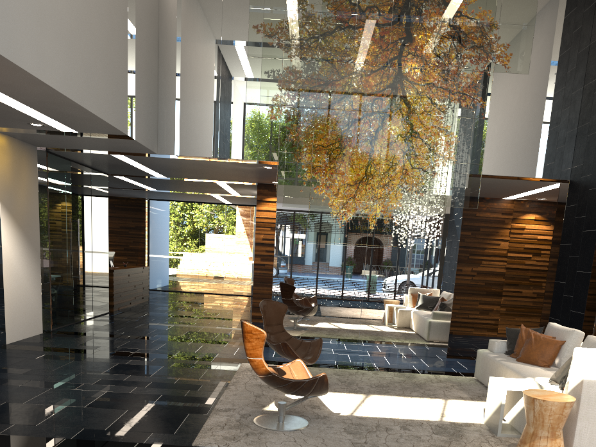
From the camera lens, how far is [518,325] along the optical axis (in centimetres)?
1136

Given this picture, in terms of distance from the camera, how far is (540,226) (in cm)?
1146

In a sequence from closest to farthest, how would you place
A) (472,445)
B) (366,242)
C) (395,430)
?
1. (472,445)
2. (395,430)
3. (366,242)

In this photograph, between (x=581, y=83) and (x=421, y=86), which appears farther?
(x=581, y=83)

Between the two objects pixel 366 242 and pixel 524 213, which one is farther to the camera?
pixel 524 213

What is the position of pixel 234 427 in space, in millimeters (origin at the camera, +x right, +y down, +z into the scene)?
(-547, 1707, 4474)

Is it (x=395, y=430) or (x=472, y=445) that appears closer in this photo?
(x=472, y=445)

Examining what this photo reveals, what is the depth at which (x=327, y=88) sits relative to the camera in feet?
25.5

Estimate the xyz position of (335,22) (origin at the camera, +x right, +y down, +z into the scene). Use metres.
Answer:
(0.48, -2.46, 7.82)

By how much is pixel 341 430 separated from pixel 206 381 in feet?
6.81

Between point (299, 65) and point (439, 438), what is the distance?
5.17m

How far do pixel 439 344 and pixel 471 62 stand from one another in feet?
12.9

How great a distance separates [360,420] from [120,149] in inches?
220

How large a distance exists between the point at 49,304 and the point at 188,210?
29.9ft

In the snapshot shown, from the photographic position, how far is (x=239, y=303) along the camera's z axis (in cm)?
1514

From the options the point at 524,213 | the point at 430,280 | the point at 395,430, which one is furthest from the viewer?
the point at 524,213

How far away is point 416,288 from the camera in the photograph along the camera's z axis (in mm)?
8546

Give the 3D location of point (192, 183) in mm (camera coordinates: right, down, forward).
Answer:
(-2241, -814, 12390)

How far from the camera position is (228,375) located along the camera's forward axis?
644 cm

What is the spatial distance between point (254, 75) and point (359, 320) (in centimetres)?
374

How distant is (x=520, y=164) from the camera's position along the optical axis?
8.60 metres

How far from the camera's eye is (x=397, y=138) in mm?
7735

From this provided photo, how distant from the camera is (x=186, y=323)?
10.7 metres
